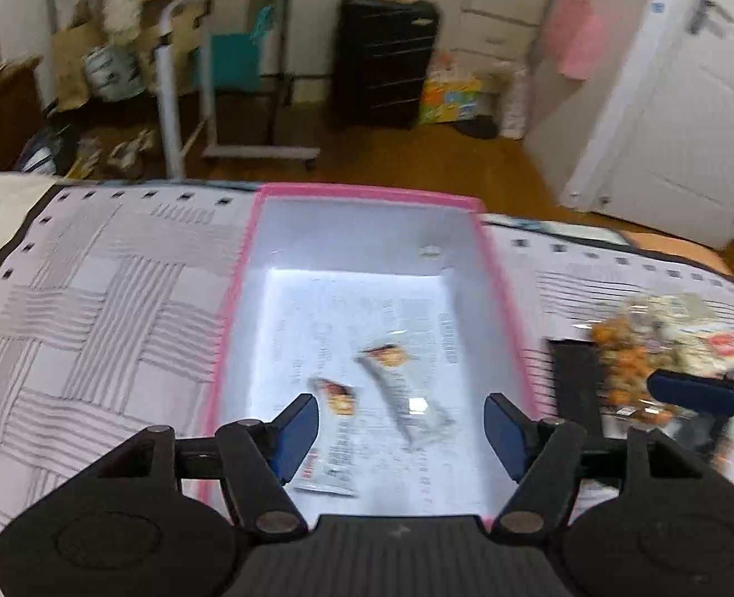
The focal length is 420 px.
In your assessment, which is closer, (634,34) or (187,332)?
(187,332)

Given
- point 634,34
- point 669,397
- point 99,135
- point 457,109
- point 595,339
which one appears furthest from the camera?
point 457,109

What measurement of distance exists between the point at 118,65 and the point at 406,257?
1357 millimetres

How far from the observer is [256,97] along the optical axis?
1301 mm

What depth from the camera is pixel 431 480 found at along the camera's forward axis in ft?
1.00

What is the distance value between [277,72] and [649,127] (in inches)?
52.53

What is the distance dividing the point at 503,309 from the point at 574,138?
1237 millimetres

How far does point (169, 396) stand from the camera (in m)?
0.32

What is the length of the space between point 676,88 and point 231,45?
4.665 ft

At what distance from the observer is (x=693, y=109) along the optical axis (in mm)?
958

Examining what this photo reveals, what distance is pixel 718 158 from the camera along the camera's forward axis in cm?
106.7

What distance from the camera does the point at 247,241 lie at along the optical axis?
0.31 metres

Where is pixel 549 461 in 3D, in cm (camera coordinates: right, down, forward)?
(3.6, 3.3, 7.3)

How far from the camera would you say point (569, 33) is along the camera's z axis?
1.06 metres

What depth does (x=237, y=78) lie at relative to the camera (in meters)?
1.21

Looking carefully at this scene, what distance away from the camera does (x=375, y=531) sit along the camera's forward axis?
0.06m

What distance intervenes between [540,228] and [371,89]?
107.1 centimetres

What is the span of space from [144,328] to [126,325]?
2.0cm

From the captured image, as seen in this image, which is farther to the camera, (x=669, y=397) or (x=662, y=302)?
(x=662, y=302)

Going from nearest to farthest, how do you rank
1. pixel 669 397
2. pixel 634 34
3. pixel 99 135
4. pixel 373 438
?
pixel 669 397, pixel 373 438, pixel 634 34, pixel 99 135

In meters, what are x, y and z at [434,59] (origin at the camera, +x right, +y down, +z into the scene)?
(0.255, -0.955, 1.452)

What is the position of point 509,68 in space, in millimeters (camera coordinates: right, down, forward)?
(575, -964, 1468)

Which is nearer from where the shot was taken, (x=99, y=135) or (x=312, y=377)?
(x=312, y=377)
